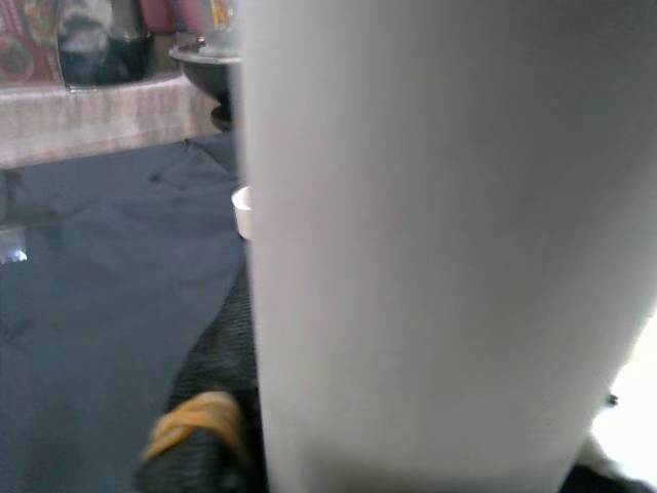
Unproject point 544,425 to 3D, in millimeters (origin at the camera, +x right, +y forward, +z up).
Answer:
(32, 61, -28)

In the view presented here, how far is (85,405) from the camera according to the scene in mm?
197

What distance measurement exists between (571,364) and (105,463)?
0.634 feet

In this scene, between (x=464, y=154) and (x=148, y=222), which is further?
(x=148, y=222)

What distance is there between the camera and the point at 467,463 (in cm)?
6.4

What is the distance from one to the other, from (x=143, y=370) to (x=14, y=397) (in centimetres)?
5.7

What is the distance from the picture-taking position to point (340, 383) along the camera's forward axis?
0.06 metres

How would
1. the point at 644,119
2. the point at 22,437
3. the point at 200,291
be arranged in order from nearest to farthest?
the point at 644,119, the point at 22,437, the point at 200,291

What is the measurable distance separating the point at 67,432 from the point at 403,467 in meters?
0.18

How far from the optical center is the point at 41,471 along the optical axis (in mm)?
171

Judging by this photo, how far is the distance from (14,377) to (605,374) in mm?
253

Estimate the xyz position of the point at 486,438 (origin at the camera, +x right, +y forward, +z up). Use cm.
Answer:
(2.4, 6.1, -3.0)

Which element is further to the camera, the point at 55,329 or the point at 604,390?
the point at 55,329

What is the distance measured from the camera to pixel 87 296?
0.26 m

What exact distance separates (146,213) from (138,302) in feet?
0.38

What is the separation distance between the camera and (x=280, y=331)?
0.06m

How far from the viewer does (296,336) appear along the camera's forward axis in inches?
2.38

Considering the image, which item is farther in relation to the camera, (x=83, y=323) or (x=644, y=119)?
(x=83, y=323)

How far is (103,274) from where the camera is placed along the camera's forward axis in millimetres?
278

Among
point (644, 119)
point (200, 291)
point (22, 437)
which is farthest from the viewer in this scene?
point (200, 291)

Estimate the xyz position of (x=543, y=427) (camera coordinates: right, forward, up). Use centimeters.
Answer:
(3.2, 6.1, -2.8)

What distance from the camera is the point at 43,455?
6.94 inches

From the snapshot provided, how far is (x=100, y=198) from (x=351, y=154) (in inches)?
14.88
